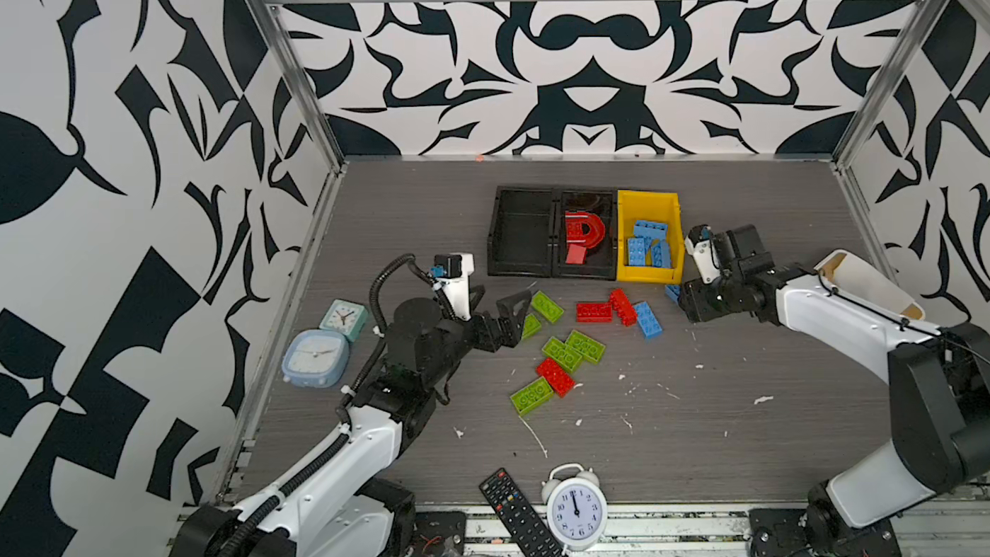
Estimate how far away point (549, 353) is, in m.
0.92
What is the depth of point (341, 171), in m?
1.25
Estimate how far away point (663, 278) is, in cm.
100.8
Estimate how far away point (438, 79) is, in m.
1.12
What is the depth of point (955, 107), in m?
0.93
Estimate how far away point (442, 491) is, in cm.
80.8
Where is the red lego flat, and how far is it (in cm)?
(587, 312), 97.9 cm
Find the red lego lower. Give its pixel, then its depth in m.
(562, 383), 0.888 m
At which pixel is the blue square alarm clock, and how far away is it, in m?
(311, 358), 0.898 m
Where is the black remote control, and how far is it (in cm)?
(519, 517), 75.9 cm
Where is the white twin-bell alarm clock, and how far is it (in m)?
(573, 495), 0.769 m
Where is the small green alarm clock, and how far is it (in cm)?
(348, 318), 95.7 cm
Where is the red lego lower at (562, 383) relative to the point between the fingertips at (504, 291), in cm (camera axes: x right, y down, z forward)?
8.9, 16.0, 5.5
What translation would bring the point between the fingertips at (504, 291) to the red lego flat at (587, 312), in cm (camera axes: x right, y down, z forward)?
13.5, 5.9, 14.6
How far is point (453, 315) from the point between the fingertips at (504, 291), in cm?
10.9
